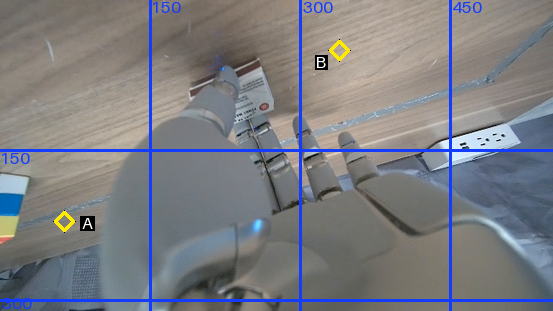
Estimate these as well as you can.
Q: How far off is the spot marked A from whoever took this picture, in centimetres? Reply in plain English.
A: Roughly 33.1 cm.
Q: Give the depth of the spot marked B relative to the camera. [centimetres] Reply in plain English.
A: About 14.2 cm from the camera.
